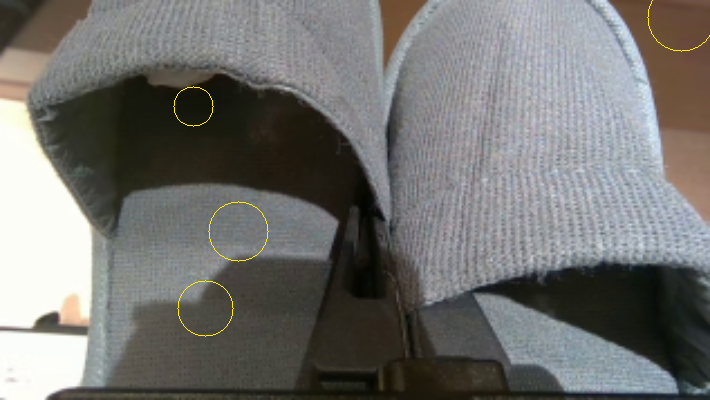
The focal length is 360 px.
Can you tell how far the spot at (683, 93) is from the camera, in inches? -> Roughly 31.7 in.
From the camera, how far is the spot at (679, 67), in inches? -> Roughly 32.6 in.
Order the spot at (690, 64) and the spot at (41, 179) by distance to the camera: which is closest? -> The spot at (41, 179).
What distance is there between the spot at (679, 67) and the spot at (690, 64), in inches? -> Roughly 1.3 in.
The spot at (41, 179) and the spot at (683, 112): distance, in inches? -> Roughly 53.4 in.
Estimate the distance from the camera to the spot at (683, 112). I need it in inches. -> Roughly 31.1 in.
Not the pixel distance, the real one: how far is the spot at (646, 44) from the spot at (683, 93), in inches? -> Roughly 5.8 in.
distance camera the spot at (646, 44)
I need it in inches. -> Roughly 33.4 in.
